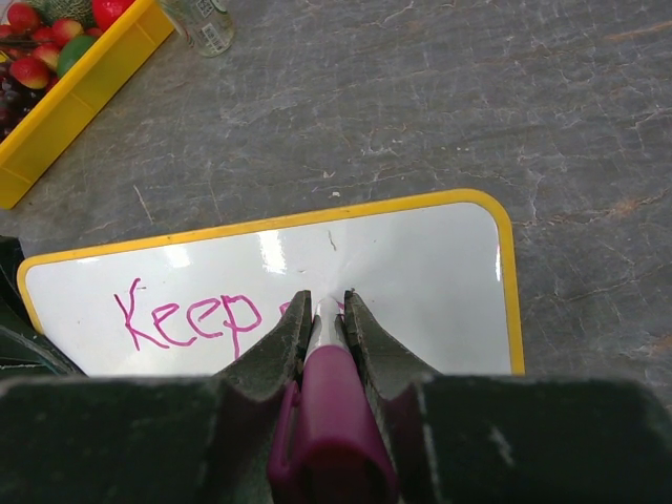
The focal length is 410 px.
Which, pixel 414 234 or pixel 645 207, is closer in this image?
pixel 414 234

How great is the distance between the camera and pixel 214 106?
48.9 cm

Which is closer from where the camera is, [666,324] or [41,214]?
[666,324]

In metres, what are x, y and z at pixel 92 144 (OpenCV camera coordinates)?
(-0.318, -0.143, 0.536)

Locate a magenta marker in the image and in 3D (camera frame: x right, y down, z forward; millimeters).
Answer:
(331, 415), at (-1, 28, 71)

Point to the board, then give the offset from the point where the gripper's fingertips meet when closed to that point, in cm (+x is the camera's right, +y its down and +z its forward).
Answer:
(420,273), offset (4.4, -0.8, 4.7)

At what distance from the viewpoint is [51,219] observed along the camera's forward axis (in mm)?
505

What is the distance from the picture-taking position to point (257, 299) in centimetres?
22.4

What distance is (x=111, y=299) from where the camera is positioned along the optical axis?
9.88 inches

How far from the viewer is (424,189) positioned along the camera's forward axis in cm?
36.0

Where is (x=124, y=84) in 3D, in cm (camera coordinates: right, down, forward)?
(-29.1, -23.3, 56.3)

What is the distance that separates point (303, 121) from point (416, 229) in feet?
0.934

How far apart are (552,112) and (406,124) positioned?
0.126 meters

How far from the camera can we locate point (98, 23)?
0.553 meters

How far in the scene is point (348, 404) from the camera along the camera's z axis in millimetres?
74

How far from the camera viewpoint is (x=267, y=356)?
8.9cm

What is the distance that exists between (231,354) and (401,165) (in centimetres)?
23.1

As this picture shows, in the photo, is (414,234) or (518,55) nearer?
(414,234)

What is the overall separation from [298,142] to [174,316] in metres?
0.246
